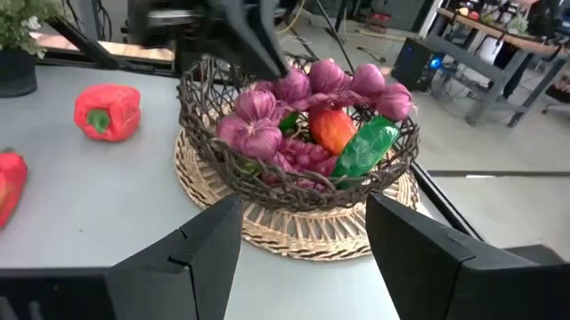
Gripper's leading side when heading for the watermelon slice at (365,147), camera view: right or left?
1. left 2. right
2.
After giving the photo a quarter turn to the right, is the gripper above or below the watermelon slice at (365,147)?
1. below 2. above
2.
